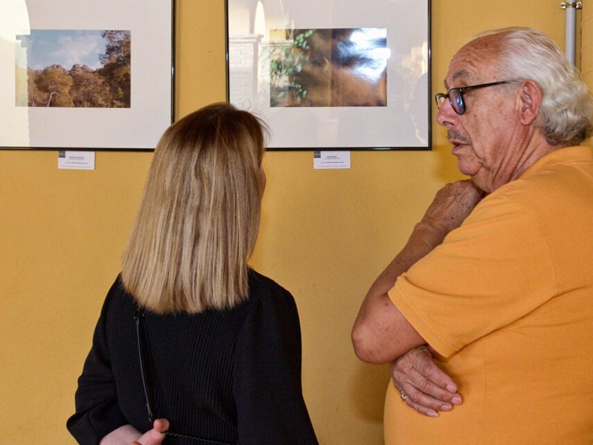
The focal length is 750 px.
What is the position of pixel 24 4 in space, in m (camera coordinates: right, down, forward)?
(-0.90, -0.72, 2.55)

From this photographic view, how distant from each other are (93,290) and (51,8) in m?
0.95

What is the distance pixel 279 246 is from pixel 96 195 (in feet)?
2.11

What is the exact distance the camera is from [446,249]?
1319 mm

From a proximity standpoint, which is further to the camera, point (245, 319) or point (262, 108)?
point (262, 108)

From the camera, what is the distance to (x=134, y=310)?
1.53m

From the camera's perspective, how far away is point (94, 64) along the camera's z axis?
253 cm

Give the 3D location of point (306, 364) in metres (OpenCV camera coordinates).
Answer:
(0.04, 0.49, 2.56)

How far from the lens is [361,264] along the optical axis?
8.28 ft

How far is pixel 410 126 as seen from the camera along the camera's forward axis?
2.45 metres

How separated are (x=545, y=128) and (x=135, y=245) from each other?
0.85m

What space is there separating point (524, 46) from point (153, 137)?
4.56ft

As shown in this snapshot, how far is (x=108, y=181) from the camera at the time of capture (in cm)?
257

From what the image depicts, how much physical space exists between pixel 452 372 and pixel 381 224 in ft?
3.79

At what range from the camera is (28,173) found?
2596 millimetres

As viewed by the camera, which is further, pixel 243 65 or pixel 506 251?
pixel 243 65

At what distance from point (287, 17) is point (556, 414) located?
5.24 feet

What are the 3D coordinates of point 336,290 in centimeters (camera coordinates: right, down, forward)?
(14, 23, 254)

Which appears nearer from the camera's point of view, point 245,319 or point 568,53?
point 245,319

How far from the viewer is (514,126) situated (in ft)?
4.93

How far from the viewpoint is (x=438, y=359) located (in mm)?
1431
